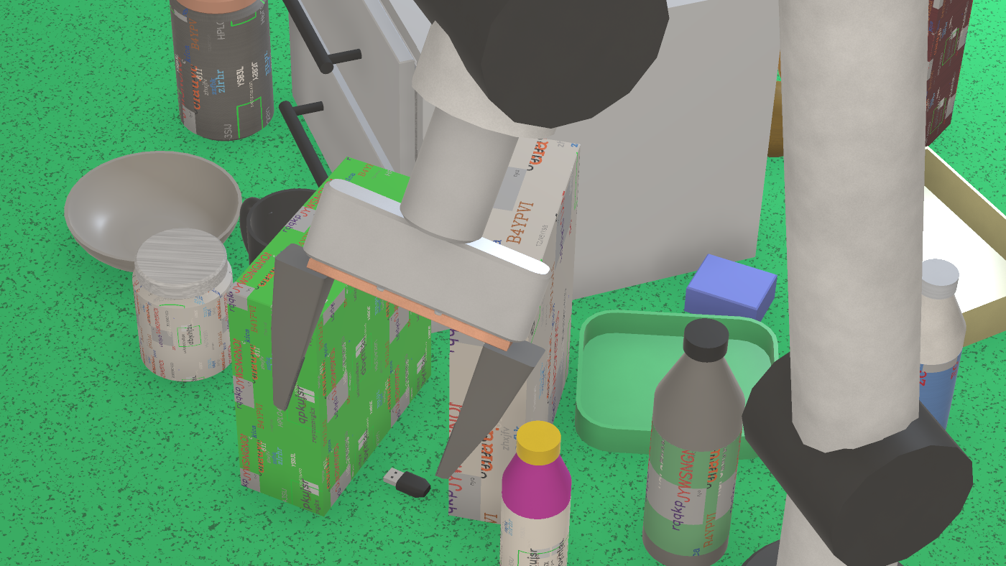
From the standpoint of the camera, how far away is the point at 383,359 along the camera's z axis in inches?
67.20

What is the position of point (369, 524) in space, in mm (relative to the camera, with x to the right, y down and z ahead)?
(-97, 176, 1691)

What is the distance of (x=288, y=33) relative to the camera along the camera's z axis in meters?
2.159

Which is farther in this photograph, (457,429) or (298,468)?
(298,468)

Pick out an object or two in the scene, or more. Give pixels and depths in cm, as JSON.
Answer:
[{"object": "block", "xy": [730, 289], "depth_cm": 185.5}]

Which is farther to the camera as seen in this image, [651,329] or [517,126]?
[651,329]

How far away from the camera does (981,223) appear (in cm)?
194.1

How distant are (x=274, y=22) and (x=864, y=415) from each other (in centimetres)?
93.0

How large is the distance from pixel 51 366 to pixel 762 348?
55.8cm

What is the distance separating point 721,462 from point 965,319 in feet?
1.074

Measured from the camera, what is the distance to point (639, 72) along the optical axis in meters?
1.193

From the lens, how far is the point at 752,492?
1723 mm

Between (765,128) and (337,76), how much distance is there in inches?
13.82

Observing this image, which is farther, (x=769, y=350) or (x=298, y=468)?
(x=769, y=350)

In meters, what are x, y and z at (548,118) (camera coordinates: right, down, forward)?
(0.023, -0.084, 1.185)

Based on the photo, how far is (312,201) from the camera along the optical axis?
1.667 m

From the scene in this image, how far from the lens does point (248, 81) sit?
199.4cm

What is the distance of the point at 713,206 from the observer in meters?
1.873
